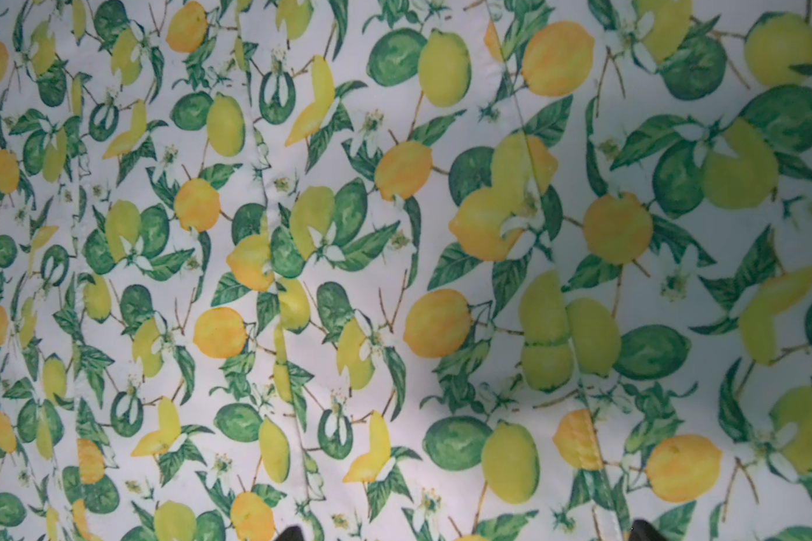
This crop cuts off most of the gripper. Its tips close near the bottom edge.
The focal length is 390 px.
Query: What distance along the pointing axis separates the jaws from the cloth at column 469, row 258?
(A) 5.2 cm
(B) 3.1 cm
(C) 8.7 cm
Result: C
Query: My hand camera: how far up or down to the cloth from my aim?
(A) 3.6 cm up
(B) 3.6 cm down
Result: A
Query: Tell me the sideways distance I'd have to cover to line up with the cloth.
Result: 0.6 cm to the right
